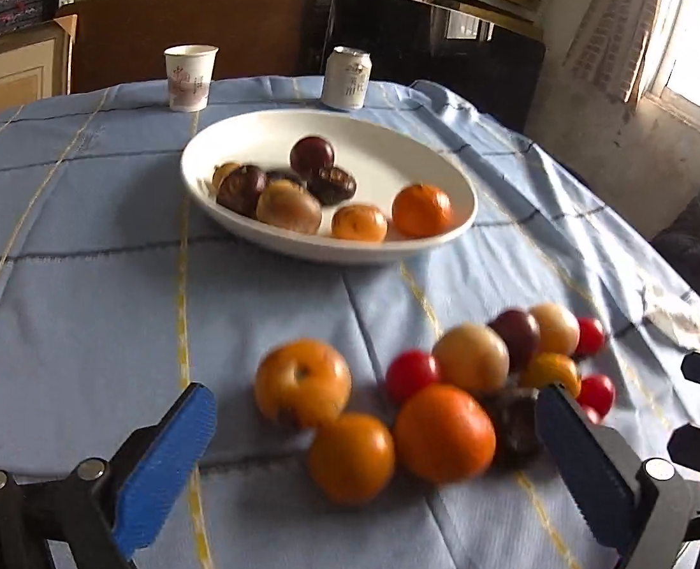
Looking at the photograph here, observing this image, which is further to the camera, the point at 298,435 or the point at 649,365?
the point at 649,365

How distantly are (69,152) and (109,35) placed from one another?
3.170 feet

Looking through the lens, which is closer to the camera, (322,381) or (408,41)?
(322,381)

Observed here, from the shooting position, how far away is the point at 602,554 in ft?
0.437

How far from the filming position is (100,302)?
8.35 inches

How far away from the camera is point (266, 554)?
13.2 centimetres

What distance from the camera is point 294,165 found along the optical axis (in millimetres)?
333

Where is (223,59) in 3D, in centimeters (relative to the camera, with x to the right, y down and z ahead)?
(-43.2, -74.2, 110.1)

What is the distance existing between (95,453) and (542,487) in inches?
8.86

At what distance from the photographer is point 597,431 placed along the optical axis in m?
0.076

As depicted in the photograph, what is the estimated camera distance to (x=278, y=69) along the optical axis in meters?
1.194

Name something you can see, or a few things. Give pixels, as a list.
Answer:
- white bowl (444, 235)

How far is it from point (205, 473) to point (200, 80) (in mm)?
472

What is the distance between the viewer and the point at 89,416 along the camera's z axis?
15.9cm

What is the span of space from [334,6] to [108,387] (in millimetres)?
1286

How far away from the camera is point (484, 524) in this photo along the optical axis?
0.499 ft

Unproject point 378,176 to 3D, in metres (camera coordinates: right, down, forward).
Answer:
(0.028, -0.110, 0.389)

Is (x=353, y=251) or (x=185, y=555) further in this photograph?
(x=353, y=251)
